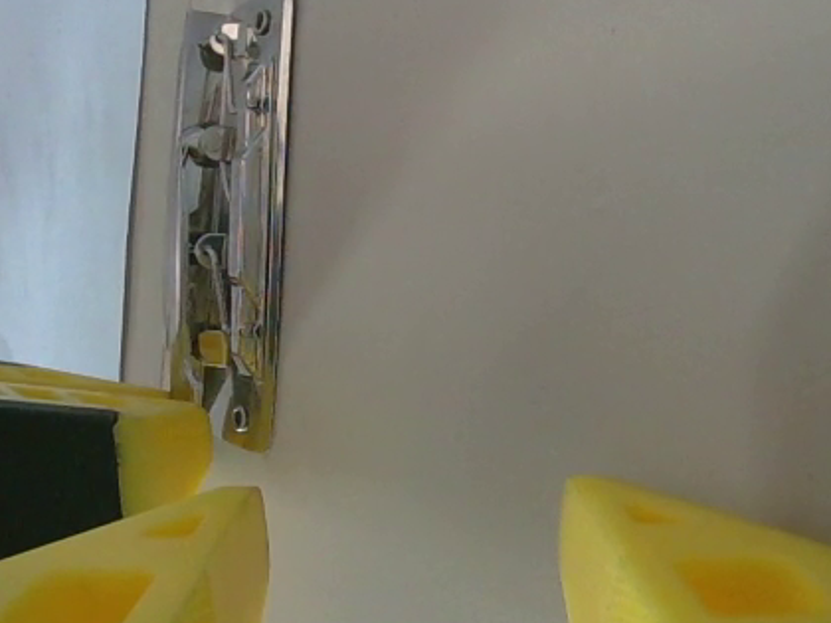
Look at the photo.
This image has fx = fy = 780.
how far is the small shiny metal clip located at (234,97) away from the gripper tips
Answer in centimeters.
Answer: ~11.4 cm
